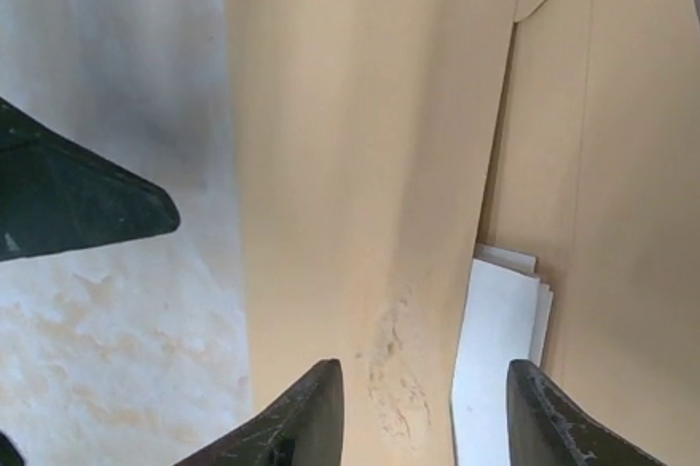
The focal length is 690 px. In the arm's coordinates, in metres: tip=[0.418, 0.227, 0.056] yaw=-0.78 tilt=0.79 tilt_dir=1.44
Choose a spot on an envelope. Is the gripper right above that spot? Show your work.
Envelope: at (474, 90)
Where the gripper would land: (496, 329)
Gap right in the picture ≈ -0.007 m
Gap up in the picture ≈ 0.059 m
Picture right, in the arm's axes = (cos(yaw), sin(yaw)) = (cos(-0.78), sin(-0.78)) = (0.711, -0.703)
Picture up, in the arm's axes = (-sin(yaw), cos(yaw)) = (0.703, 0.711)
Move = gap right × picture right + gap up × picture up = -0.007 × (0.711, -0.703) + 0.059 × (0.703, 0.711) = (0.036, 0.047) m
New position = tip + move = (0.418, 0.227) + (0.036, 0.047) = (0.454, 0.274) m
Length of the move = √(0.036² + 0.047²) = 0.059 m
Lined up (within 0.02 m)? 0.059 ≥ 0.02, so no
